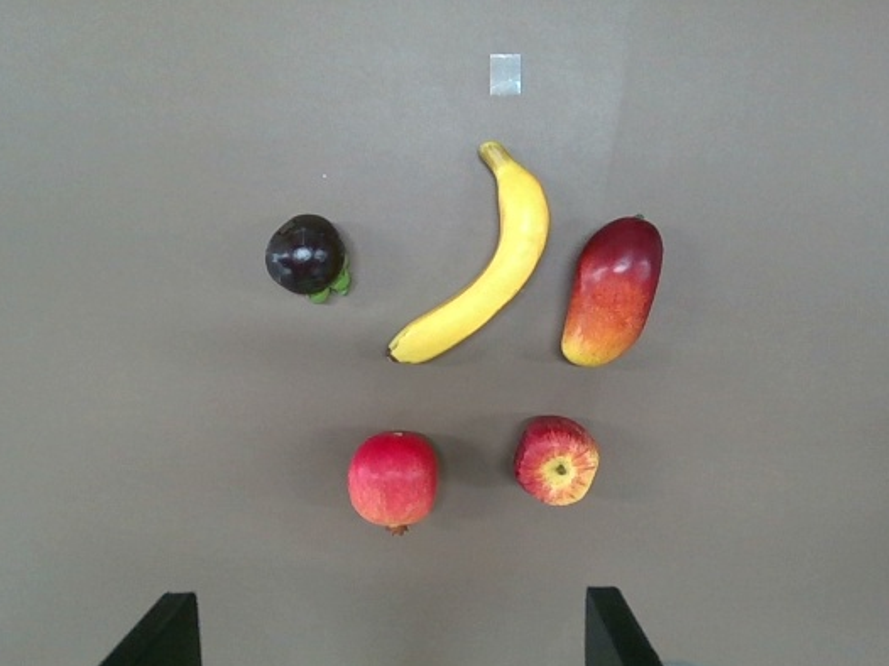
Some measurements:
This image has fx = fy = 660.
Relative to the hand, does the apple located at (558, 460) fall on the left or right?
Right
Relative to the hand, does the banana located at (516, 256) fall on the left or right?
Right
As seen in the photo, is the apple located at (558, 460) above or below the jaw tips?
Above
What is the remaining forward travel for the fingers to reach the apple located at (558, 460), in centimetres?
35.0 cm
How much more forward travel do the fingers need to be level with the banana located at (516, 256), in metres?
0.351 m
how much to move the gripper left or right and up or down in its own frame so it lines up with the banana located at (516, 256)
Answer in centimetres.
7.0 cm to the right; 11.0 cm up
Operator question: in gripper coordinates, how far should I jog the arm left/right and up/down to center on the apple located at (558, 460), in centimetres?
10.5 cm to the right; 5.0 cm down
